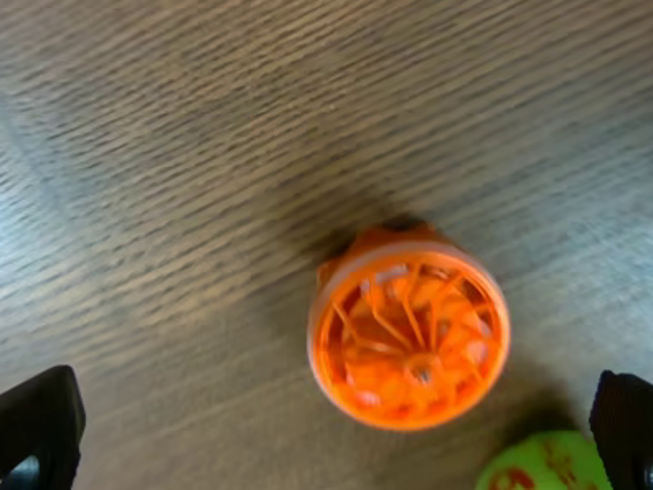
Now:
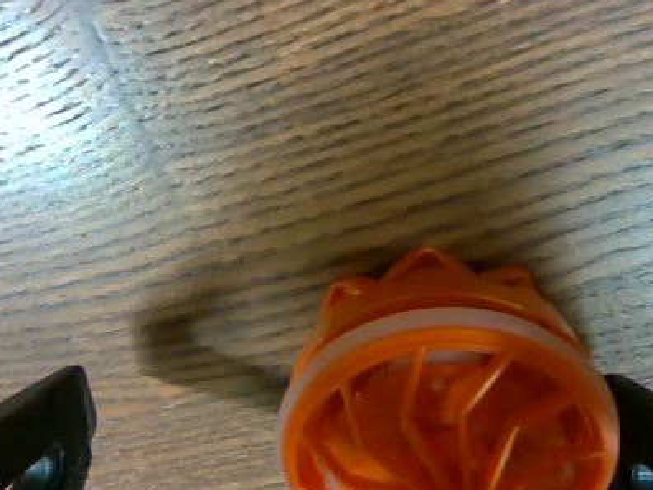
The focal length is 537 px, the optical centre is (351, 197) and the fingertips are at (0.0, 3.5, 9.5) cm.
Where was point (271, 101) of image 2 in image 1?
[126, 158]
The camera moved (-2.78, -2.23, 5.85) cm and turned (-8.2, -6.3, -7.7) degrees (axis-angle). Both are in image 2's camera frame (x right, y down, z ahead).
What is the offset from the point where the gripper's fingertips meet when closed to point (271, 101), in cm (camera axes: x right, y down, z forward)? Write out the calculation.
Same point in image 1: (126, 158)
Lens distortion: small
Without the rotation = (126, 158) rotated by (8.2, 6.3, 7.7) degrees = (200, 57)
Shift in x = 200 − 271 = -71 px
Pixels from centre = 200 − 351 = -151 px
Depth = (focal length × move right − pixels from centre × move ahead) ÷ shift = (537 × (-2.78) − (-151) × 5.85) ÷ (-71) = (-1492.86 − (-883.35)) ÷ (-71) = -609.51 ÷ (-71) = 8.6 cm
Right of the camera = (x − centre x) × depth ÷ focal length = (271 − 351) × 8.6 ÷ 537 = -1.3 cm
Down from the camera = (y − centre y) × depth ÷ focal length = (101 − 197) × 8.6 ÷ 537 = -1.5 cm
Offset = (right, down, depth) − fingertips = (-1.3, -1.5, 8.6) − (0.0, 3.5, 9.5) = (-1.3, -5.0, -0.9) cm
Between the fingers? no
